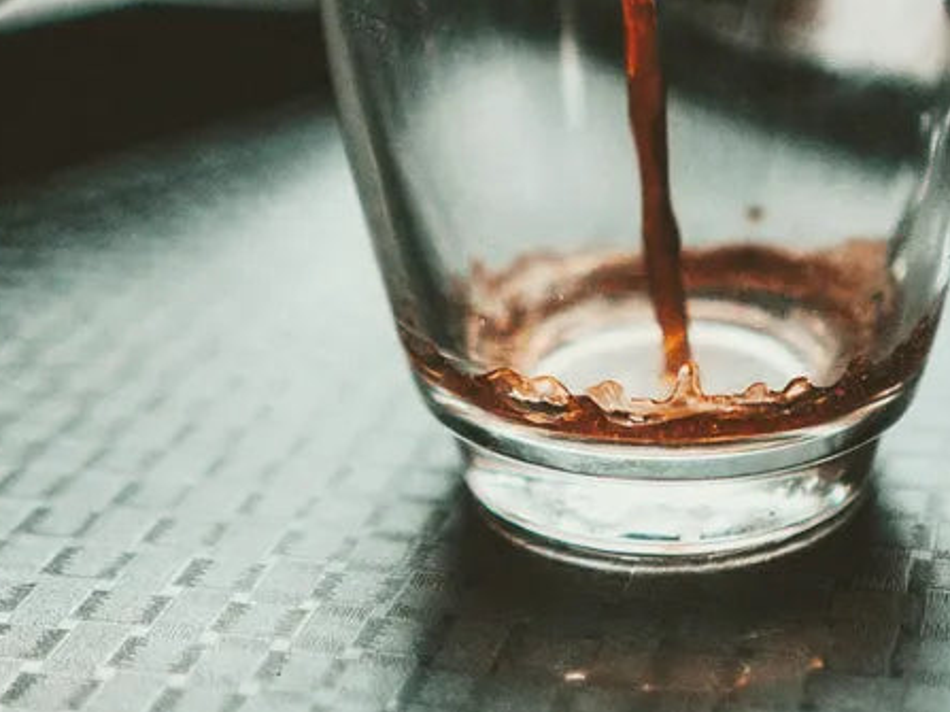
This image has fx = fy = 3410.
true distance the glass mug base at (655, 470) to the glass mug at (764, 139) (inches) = 1.8
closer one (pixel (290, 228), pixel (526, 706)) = pixel (526, 706)
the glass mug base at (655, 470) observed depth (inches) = 14.2
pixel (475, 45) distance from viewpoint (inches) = 14.7
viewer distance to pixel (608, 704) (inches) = 13.4
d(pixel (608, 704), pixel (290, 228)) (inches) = 5.3
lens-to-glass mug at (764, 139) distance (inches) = 15.4
